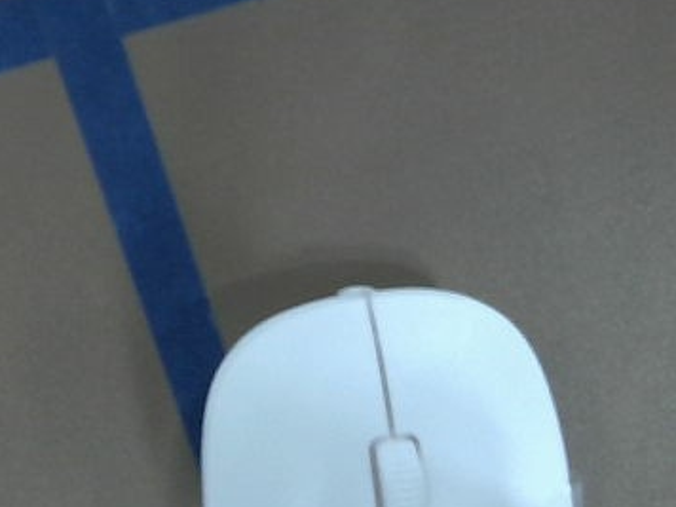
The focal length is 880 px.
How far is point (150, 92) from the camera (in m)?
0.143
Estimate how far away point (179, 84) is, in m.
0.143
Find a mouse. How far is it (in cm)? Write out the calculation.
Pixel: (390, 496)
Opposite edges: (202, 463), (566, 463)
Apparent span = 566 − 202 = 364 px
Actual span ≈ 5.9 cm
Depth = focal length × actual span / apparent span = 880 × 5.9 / 364 = 14.3 cm
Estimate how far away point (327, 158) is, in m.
0.149
